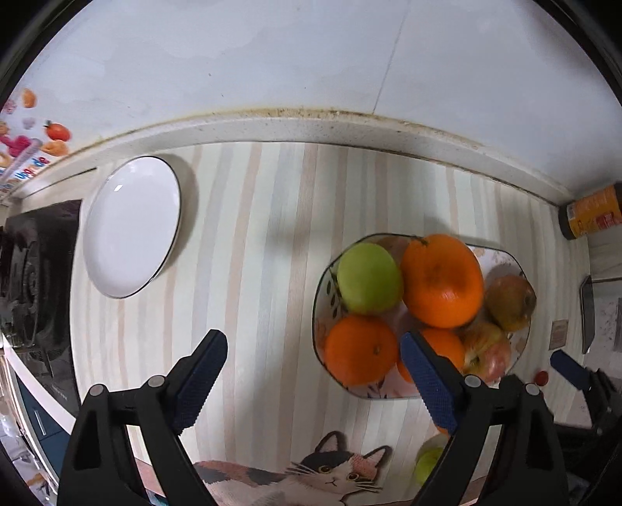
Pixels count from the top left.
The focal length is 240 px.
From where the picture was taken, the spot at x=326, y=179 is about 24.4 centimetres away.
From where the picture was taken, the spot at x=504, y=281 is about 18.7 centimetres away.
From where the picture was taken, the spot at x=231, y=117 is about 20.9 centimetres away.
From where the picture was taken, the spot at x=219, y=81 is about 16.1 centimetres away.
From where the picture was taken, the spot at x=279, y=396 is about 21.7 centimetres away.
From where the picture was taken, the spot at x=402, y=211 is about 24.1 centimetres away.
